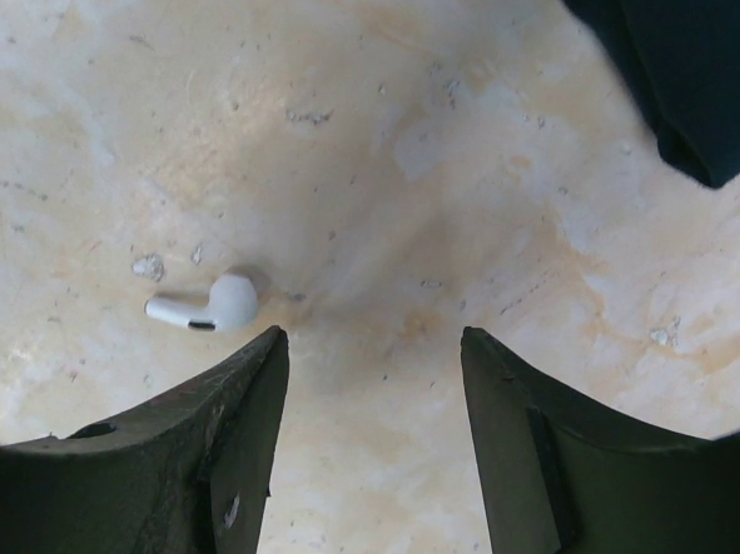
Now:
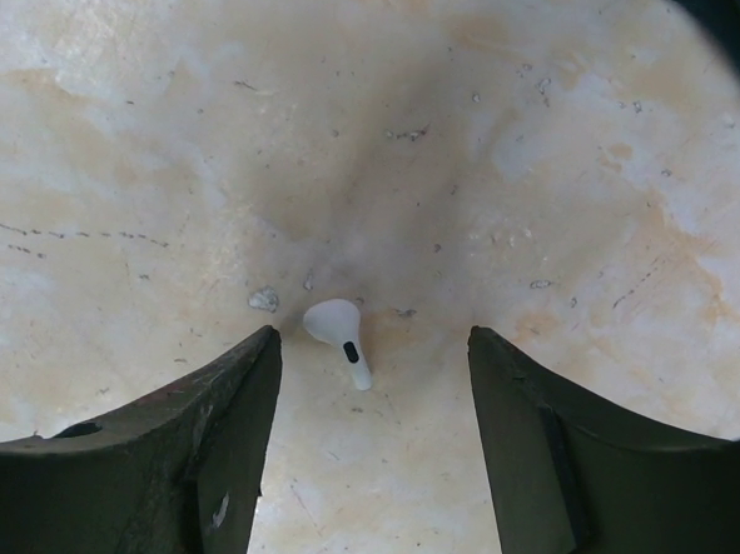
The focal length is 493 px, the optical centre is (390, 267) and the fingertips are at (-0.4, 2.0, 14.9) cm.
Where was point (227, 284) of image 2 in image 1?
[110, 246]
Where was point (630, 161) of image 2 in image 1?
[529, 174]
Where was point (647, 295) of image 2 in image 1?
[534, 306]
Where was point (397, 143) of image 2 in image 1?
[299, 125]
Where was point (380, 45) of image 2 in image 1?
[288, 22]
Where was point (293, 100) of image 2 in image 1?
[193, 65]
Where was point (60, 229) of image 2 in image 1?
out of view
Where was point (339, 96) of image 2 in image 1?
[242, 69]
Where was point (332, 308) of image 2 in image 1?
[233, 285]
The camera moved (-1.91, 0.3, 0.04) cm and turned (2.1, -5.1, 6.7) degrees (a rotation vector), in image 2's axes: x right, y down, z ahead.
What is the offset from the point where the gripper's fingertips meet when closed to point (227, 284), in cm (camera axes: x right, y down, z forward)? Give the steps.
Match in image 1: (110, 246)
Lens distortion: small
Without the rotation = (110, 246) rotated by (-2.1, 5.1, -6.7) degrees = (166, 293)
Parallax in x = 166 − 227 = -61 px
Pixels from centre = 166 − 390 = -224 px
Depth = (focal length × move right − pixels from centre × move ahead) / parallax = (493 × (-1.91) − (-224) × 0.04) / (-61) = (-941.63 − (-8.96)) / (-61) = -932.67 / (-61) = 15.3 cm
Right of the camera = (x − centre x) × depth / focal length = (227 − 390) × 15.3 / 493 = -5.1 cm
Down from the camera = (y − centre y) × depth / focal length = (284 − 267) × 15.3 / 493 = 0.5 cm
From the fingertips = (right, down, depth) − fingertips = (-5.1, 0.5, 15.3) − (-0.4, 2.0, 14.9) = (-4.7, -1.5, 0.4) cm
Between the fingers? maybe
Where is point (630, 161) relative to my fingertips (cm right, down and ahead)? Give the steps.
Match in image 1: (529, 174)
Lens distortion: small
Without the rotation = (529, 174) rotated by (-2.1, 5.1, -6.7) degrees = (565, 172)
Parallax in x = 565 − 630 = -65 px
Pixels from centre = 565 − 390 = 175 px
Depth = (focal length × move right − pixels from centre × move ahead) / parallax = (493 × (-1.91) − 175 × 0.04) / (-65) = (-941.63 − 7) / (-65) = -948.63 / (-65) = 14.6 cm
Right of the camera = (x − centre x) × depth / focal length = (630 − 390) × 14.6 / 493 = 7.1 cm
Down from the camera = (y − centre y) × depth / focal length = (161 − 267) × 14.6 / 493 = -3.1 cm
From the fingertips = (right, down, depth) − fingertips = (7.1, -3.1, 14.6) − (-0.4, 2.0, 14.9) = (7.5, -5.1, -0.3) cm
Between the fingers? no
